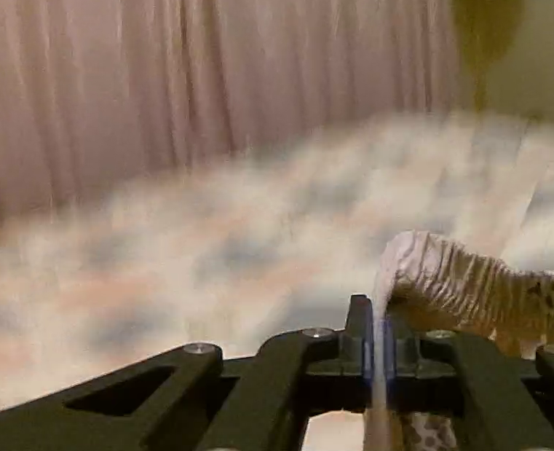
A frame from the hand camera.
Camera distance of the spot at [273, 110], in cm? 196.8 cm from the camera.
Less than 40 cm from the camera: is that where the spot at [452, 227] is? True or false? false
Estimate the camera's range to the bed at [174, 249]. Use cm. Looks like 87.9 cm.
